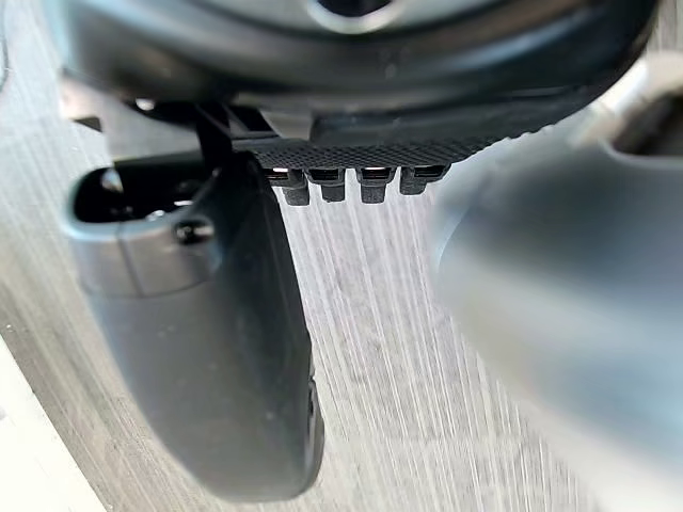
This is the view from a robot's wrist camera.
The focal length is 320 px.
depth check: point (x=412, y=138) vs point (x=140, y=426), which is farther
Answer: point (x=140, y=426)
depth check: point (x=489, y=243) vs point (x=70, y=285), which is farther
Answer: point (x=70, y=285)
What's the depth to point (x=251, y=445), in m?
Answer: approximately 0.066 m
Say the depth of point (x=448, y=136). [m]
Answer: approximately 0.063 m
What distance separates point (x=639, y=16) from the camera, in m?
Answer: approximately 0.048 m
